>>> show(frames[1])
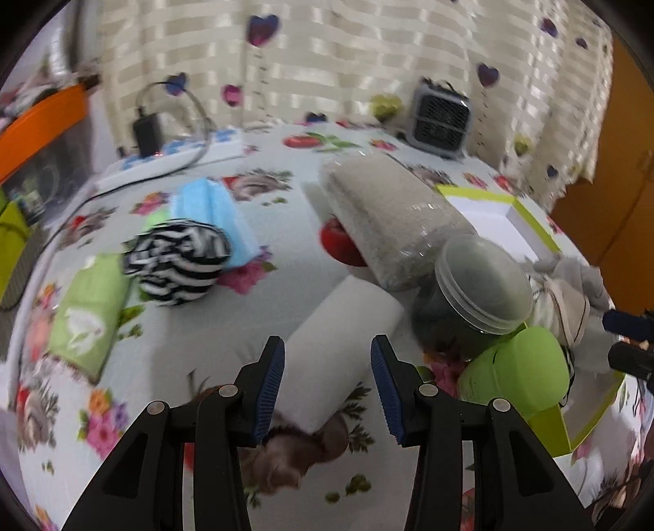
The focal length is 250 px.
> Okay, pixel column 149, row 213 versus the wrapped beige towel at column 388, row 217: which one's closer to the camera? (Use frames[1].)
It looks like the wrapped beige towel at column 388, row 217 is nearer.
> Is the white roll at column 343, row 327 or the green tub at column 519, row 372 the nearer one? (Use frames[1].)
That would be the green tub.
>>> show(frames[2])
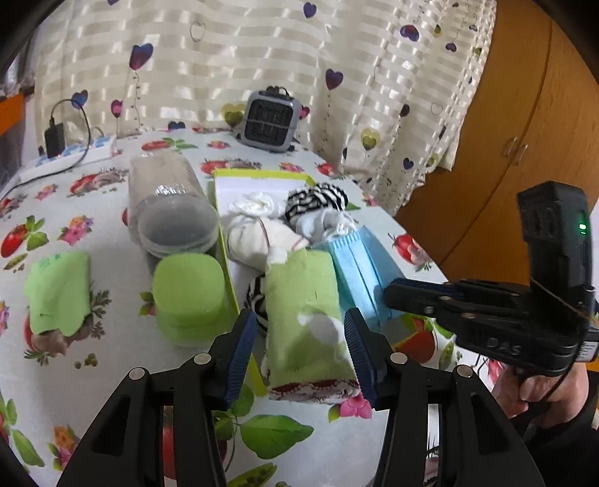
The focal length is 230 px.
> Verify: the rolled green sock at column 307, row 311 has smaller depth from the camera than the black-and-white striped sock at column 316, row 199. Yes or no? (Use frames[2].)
Yes.
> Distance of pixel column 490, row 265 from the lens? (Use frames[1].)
Approximately 13.2 cm.
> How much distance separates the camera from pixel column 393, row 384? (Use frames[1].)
Pixel column 393, row 384 sits about 8.2 cm away.
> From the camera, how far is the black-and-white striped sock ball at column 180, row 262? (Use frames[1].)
The black-and-white striped sock ball at column 180, row 262 sits about 14.3 cm away.
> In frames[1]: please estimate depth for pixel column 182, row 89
Pixel column 182, row 89 sits about 29.2 cm away.
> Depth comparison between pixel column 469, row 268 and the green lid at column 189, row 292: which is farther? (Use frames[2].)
Pixel column 469, row 268 is further.
